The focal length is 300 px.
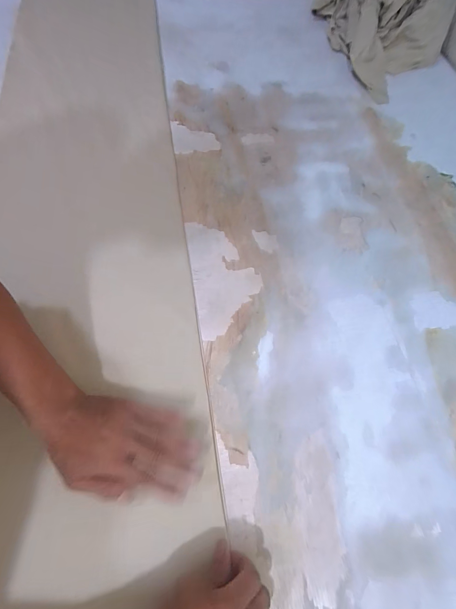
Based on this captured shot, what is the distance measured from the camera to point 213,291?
0.488 meters

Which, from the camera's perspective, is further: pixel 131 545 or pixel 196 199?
pixel 196 199

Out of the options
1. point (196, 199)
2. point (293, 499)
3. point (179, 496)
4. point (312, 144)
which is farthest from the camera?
point (312, 144)

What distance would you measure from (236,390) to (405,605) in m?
0.310

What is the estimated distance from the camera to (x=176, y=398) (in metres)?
0.429

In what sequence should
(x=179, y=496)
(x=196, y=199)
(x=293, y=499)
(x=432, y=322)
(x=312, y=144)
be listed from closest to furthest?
(x=179, y=496)
(x=293, y=499)
(x=432, y=322)
(x=196, y=199)
(x=312, y=144)

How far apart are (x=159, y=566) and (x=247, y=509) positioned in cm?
11.7

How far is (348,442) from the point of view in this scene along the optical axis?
1.390 feet

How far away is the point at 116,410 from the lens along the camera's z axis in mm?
379

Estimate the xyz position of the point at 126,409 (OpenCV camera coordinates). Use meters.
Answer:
(-0.129, 0.131, 0.386)

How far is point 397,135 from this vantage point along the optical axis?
25.59 inches

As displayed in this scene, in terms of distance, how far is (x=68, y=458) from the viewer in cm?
34.7

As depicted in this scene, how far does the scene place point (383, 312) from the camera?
0.494 metres

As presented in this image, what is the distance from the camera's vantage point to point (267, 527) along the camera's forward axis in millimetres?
389

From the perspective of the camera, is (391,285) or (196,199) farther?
(196,199)

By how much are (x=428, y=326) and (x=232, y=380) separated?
33.6cm

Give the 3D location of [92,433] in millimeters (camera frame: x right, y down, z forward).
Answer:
(-154, 146, 350)

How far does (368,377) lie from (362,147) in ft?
1.627

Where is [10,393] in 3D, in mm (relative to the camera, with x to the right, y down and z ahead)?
(-241, 97, 337)

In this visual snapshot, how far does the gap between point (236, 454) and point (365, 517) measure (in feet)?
0.585

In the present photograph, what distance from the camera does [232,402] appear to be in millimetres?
438

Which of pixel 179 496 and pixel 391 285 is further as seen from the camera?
pixel 391 285

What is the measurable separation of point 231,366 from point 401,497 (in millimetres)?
279
